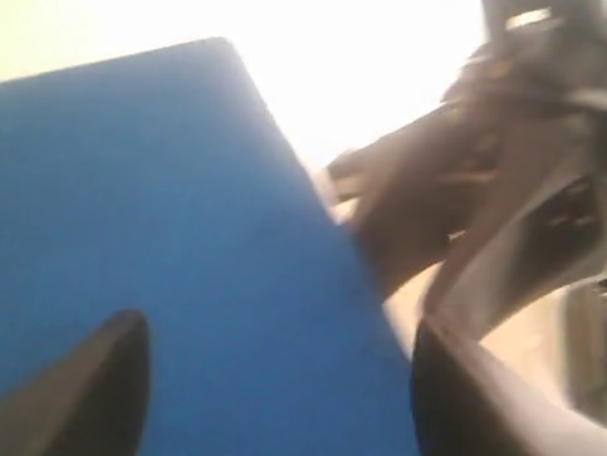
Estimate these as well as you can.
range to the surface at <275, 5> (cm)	43.5
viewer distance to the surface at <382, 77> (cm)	49.6
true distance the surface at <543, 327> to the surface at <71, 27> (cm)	38.0
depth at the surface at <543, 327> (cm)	47.0
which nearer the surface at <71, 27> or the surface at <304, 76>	surface at <71, 27>
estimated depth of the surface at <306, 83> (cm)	40.7
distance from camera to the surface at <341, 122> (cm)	41.3
